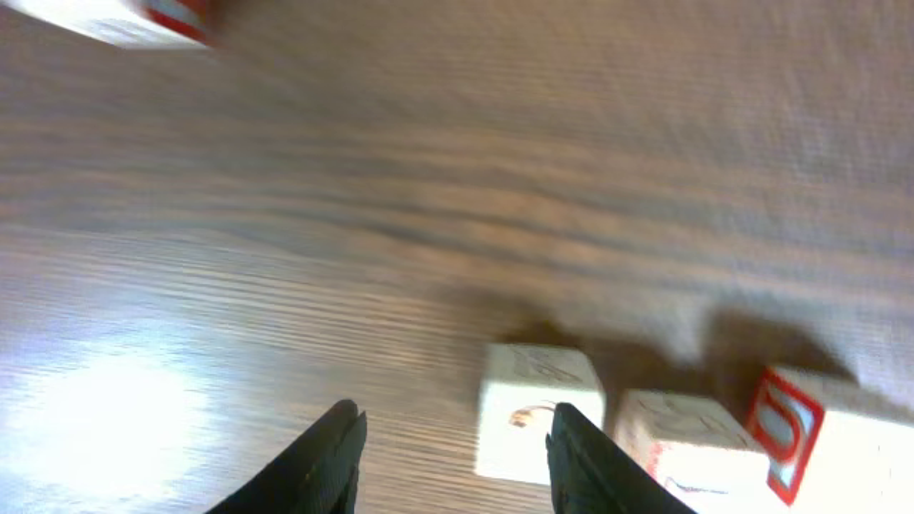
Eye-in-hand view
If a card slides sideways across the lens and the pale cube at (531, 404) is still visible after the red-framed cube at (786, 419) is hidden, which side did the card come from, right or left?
right

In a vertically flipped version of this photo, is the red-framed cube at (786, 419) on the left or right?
right

